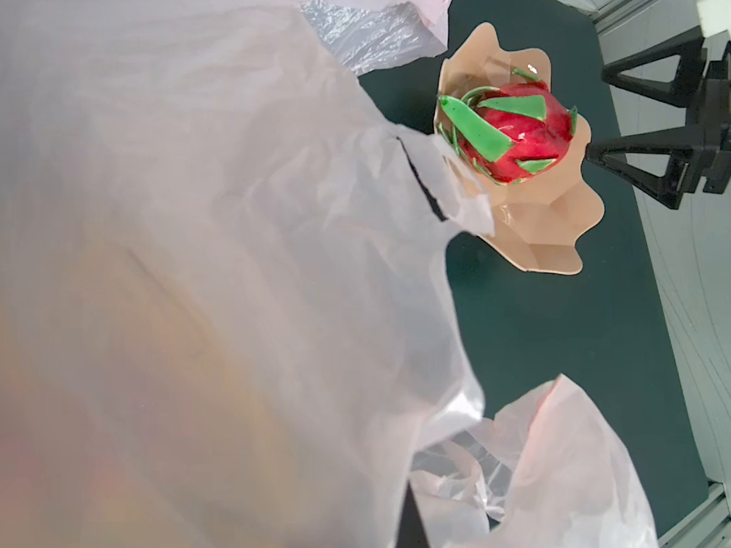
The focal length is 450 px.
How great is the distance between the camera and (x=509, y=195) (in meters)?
0.48

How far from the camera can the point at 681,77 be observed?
35.9 cm

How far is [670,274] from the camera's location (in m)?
0.69

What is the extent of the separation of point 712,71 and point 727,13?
0.06 meters

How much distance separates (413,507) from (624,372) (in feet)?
1.94

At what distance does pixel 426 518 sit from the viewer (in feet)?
0.41

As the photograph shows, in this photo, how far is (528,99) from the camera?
1.391ft

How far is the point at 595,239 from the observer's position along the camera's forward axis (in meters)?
0.60

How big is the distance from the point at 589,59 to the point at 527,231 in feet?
1.23

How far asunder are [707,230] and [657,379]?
21.9 cm

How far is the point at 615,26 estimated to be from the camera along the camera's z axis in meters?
0.73

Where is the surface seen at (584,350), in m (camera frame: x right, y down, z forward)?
(0.263, 0.085, 0.540)

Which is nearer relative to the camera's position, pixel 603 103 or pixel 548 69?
pixel 548 69

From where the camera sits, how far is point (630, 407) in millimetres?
577

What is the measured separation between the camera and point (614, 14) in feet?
2.37

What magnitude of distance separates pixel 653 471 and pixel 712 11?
1.677ft

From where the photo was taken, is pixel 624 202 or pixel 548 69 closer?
pixel 548 69

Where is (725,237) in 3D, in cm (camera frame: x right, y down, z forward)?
(51.8, -5.0, 62.9)

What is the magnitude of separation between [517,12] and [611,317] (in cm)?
40.8

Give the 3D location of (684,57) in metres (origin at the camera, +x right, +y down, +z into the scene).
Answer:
(0.260, -0.166, 0.351)
